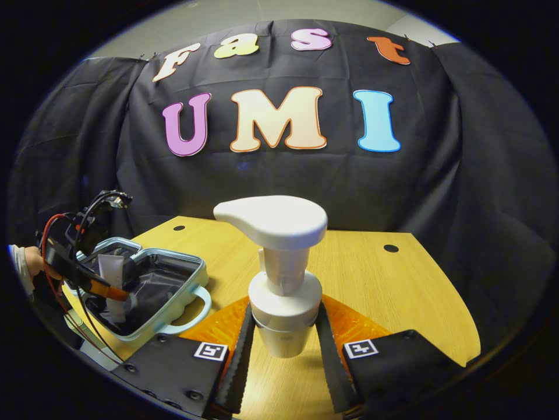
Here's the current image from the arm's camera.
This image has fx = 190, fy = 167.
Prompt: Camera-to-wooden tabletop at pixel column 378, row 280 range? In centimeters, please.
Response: 42.5 centimetres

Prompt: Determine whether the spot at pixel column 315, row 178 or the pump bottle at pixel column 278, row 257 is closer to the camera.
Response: the pump bottle at pixel column 278, row 257

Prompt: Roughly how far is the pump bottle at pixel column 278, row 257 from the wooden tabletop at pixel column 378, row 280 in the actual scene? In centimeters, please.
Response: 47.8 centimetres

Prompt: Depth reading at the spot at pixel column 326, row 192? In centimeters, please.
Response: 73.3 centimetres

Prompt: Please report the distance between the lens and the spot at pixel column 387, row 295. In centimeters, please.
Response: 36.4 centimetres

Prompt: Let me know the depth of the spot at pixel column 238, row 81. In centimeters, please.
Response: 63.8 centimetres

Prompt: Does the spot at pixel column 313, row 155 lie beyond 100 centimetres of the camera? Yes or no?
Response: no

